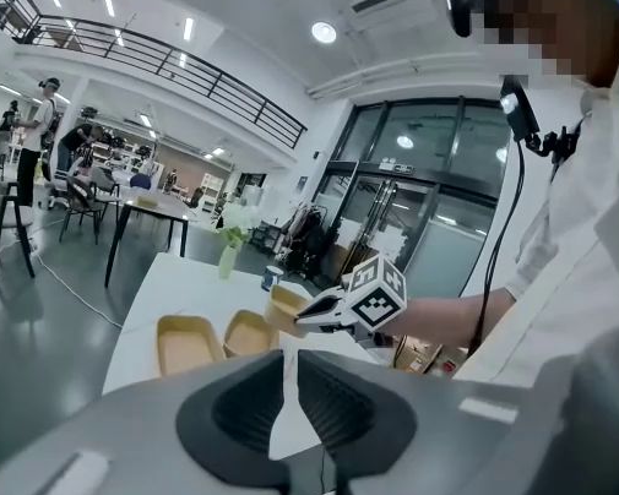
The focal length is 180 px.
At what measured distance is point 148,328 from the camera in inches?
10.89

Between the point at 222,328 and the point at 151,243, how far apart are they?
2692mm

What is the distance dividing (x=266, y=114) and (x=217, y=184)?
2.024 meters

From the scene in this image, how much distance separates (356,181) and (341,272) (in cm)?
170.4

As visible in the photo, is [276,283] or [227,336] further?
[276,283]

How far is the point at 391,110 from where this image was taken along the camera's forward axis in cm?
307.2

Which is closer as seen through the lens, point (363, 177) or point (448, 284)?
point (448, 284)

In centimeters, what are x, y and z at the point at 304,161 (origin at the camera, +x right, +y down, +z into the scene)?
(-9.1, -189.3, 388.0)

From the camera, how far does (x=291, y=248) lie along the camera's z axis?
3.623 meters

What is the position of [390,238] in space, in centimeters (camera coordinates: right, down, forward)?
(121.1, -14.8, 268.0)

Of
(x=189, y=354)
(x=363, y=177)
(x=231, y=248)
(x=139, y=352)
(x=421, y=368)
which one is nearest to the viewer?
(x=139, y=352)

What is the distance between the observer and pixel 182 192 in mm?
3868

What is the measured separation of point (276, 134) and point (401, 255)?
3.570 metres

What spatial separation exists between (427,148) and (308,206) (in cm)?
230.6

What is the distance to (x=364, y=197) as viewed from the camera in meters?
3.178

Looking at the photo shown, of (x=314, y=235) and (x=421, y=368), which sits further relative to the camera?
(x=314, y=235)

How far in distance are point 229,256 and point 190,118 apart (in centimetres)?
407.9

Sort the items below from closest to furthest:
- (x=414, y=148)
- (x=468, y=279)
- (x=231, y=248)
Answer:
(x=231, y=248) < (x=468, y=279) < (x=414, y=148)

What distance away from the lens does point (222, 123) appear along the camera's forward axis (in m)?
3.154

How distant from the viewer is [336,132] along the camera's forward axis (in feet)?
11.680

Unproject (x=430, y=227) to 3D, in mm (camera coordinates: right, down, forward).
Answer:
(1637, -291, 2286)

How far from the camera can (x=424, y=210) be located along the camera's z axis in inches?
93.46

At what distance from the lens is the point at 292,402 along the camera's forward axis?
11.22 inches
